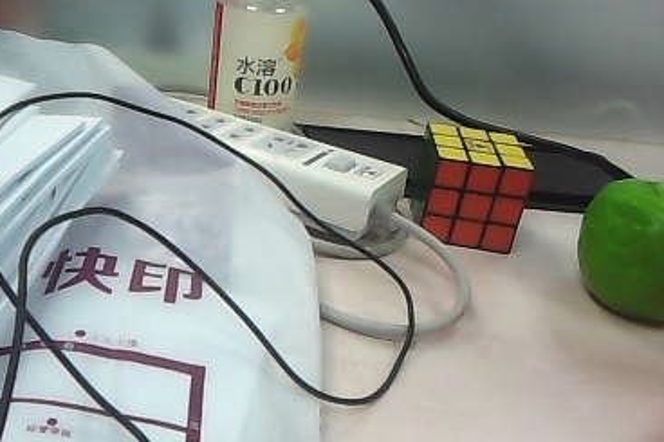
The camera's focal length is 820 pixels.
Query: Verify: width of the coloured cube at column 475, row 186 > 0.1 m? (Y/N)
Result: N
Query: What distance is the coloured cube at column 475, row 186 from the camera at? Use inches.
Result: around 19 in
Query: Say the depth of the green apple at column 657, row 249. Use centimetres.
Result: around 43 cm
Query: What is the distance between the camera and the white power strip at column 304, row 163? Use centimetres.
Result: around 49 cm
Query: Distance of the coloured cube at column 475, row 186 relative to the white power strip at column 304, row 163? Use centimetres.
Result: around 10 cm
